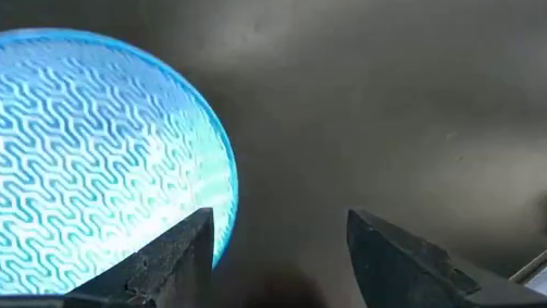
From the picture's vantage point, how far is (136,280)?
0.061 meters

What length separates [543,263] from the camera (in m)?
0.355

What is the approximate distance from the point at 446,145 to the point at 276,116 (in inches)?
5.39

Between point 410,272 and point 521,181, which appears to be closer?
point 410,272

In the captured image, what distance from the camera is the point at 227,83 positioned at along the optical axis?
19.0 cm

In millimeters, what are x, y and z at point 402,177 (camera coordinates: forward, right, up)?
(259, 93, -17)

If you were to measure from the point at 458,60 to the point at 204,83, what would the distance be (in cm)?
17.2

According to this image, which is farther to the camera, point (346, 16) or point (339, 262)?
point (339, 262)

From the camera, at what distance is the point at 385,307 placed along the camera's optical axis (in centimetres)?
8.4

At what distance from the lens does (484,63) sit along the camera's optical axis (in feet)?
0.833

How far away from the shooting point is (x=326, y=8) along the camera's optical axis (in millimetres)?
199

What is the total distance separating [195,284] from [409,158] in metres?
0.212

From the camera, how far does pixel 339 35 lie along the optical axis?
0.680ft

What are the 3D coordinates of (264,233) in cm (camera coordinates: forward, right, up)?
(22.9, -0.6, -5.2)

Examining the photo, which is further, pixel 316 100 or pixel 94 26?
pixel 316 100

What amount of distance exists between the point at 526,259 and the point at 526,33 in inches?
8.57

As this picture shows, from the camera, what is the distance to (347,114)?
0.745 feet

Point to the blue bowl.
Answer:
(51, 158)
